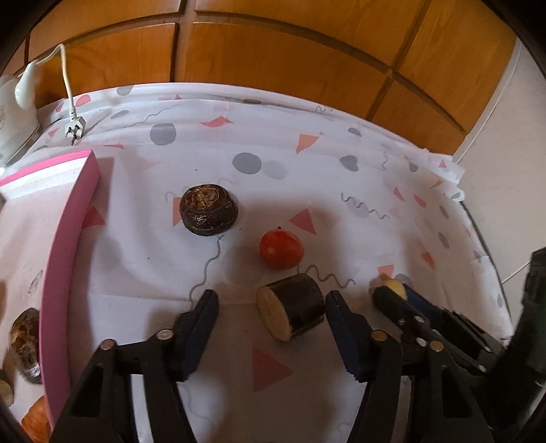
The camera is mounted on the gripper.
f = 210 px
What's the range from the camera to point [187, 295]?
The camera is 0.118 metres from point [187, 295].

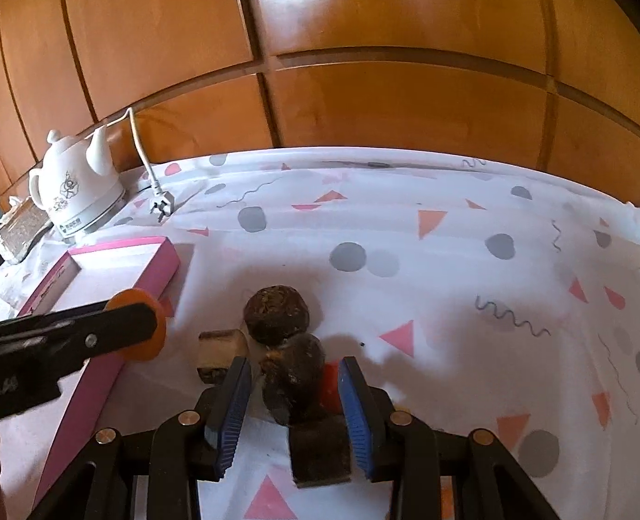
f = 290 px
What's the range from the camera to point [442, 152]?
The camera is 0.336 metres from point [442, 152].

